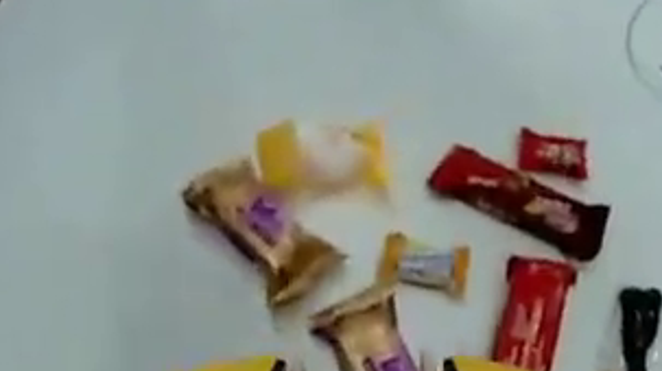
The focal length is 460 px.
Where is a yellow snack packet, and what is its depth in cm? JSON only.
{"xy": [302, 160], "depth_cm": 22.8}
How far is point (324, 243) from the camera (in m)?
0.210
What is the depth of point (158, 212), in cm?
22.8
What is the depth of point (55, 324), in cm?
18.1
